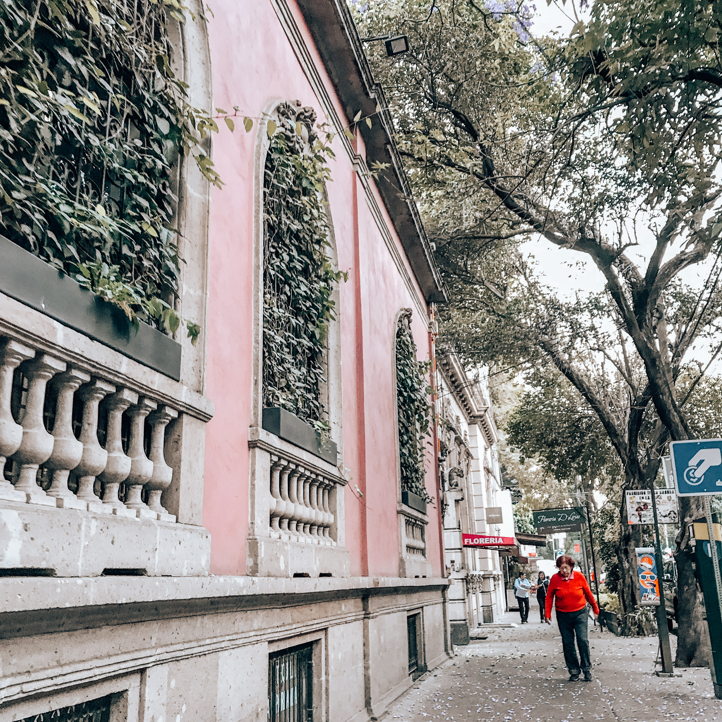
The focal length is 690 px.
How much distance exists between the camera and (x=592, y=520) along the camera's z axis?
30578mm

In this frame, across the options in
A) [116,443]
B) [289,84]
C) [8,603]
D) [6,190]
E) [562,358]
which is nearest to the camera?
[8,603]

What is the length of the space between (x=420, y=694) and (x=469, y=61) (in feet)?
33.4

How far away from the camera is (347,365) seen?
8156 millimetres

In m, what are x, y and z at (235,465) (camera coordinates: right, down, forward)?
(-0.87, 0.72, 4.77)

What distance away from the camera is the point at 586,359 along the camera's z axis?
62.5ft

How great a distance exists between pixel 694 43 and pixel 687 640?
8991mm

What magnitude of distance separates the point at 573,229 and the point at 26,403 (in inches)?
445

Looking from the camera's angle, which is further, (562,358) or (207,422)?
(562,358)

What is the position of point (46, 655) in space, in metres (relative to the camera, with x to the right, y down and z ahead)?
(-1.20, 1.13, 2.65)

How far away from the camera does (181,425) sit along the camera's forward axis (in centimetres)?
400

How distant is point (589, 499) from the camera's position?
1145 inches

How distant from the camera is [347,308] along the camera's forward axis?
8.39 m

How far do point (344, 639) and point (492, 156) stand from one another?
9.22m

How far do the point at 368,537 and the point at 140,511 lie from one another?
4.93 metres

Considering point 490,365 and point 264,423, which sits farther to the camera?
point 490,365

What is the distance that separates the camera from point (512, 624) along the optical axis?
75.8ft

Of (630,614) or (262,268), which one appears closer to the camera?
(262,268)

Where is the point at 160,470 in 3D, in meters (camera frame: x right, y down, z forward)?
(-1.07, 0.59, 3.72)

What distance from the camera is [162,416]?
12.6 ft

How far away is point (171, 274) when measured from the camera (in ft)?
13.3

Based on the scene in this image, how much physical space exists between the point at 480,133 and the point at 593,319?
5.39 m

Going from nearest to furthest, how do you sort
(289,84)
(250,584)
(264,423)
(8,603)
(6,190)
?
(8,603)
(6,190)
(250,584)
(264,423)
(289,84)
